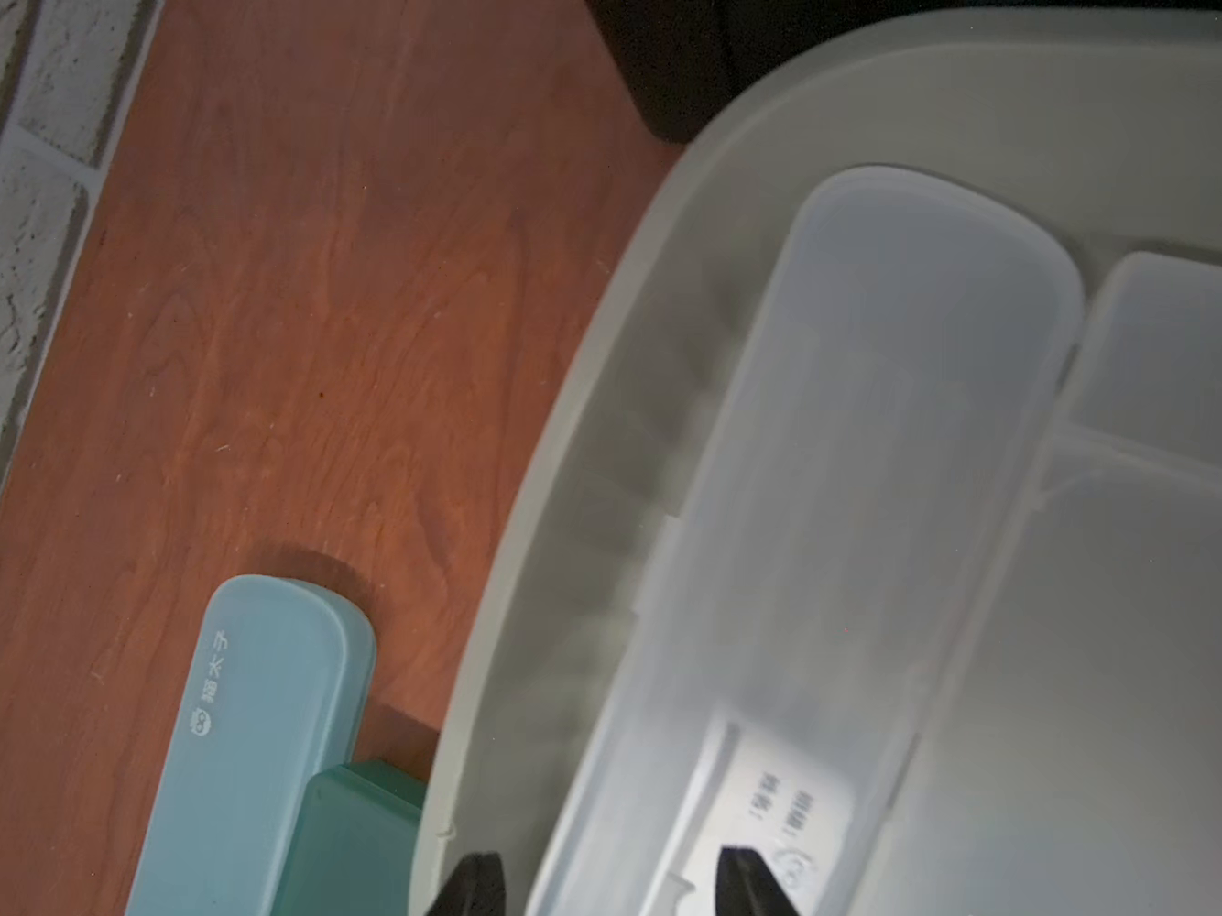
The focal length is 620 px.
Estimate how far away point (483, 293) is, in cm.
23.3
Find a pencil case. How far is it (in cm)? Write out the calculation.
Position in the image: (860, 496)
Edges: (653, 558), (936, 675)
Apparent size = √((936 − 653)² + (675 − 558)²) = 306 px
Actual size ≈ 7.4 cm
Distance = focal length × actual size ÷ apparent size = 620 × 7.4 ÷ 306 = 15.0 cm
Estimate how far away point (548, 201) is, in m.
0.23
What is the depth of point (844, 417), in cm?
15.9
